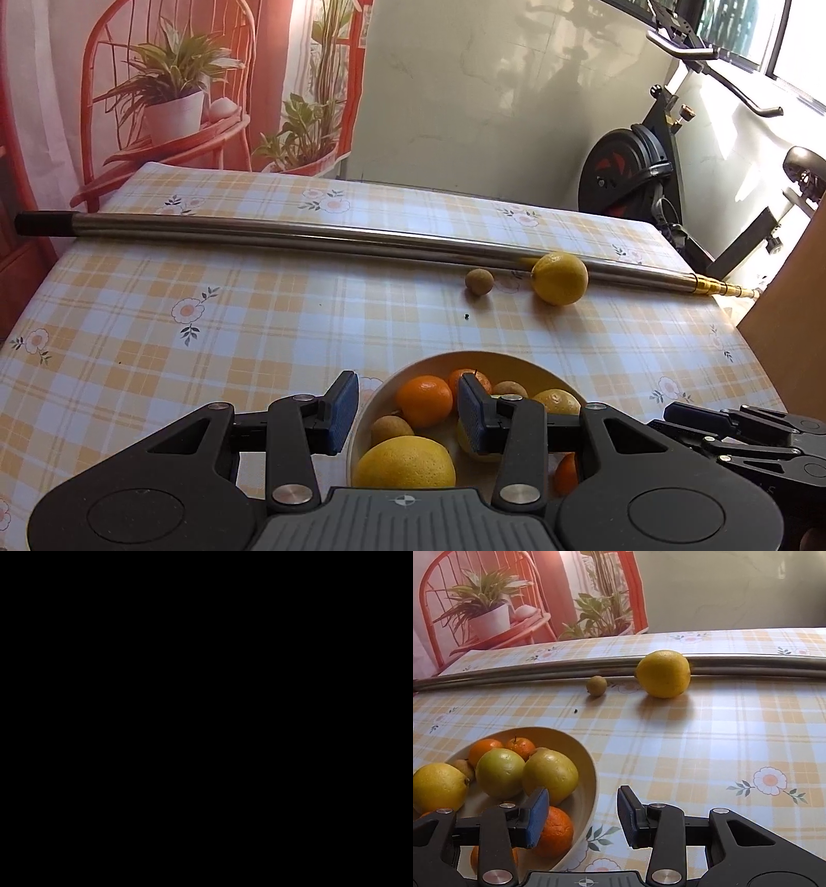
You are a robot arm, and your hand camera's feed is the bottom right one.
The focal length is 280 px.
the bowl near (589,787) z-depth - 23.0 cm
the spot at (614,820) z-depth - 22.3 cm
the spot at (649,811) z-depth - 10.0 cm
